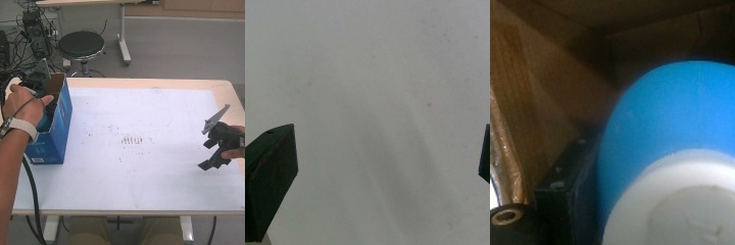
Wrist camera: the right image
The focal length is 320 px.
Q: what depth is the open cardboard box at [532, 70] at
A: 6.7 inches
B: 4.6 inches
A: B
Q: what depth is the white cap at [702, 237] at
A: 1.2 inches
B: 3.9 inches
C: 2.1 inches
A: C
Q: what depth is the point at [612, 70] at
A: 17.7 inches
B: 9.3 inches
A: B
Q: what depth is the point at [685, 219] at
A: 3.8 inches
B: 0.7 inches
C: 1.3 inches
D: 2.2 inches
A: D
